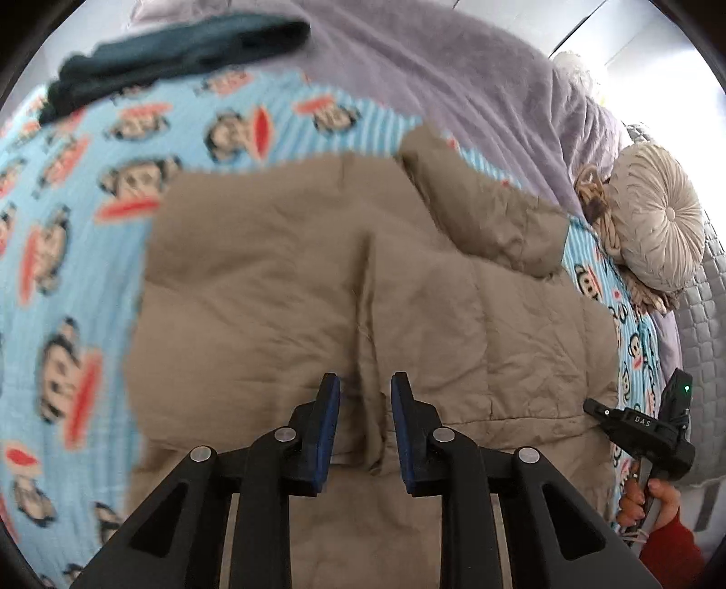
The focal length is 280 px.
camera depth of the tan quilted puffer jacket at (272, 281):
14.2 cm
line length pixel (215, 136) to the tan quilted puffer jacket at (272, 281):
18.6 cm
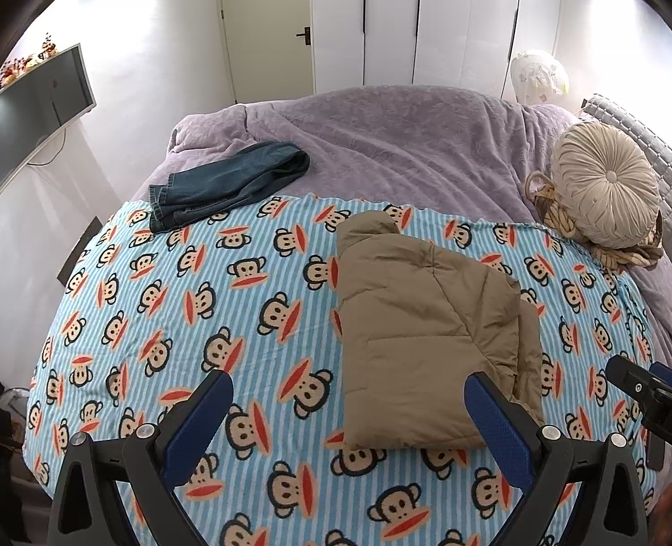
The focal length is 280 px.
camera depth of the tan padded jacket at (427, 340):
31.0 cm
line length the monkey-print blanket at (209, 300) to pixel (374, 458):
38.3 cm
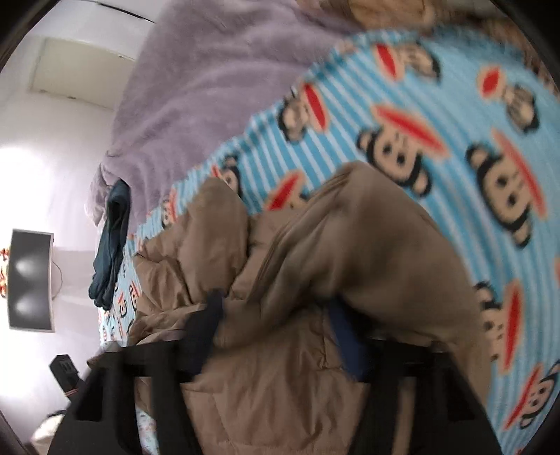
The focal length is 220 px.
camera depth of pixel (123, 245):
53.5 cm
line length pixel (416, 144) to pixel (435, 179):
3.3 cm
